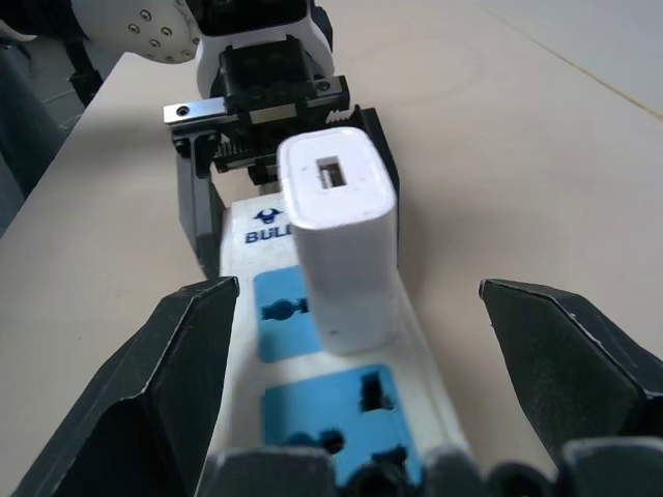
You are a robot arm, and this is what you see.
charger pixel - (339, 232)
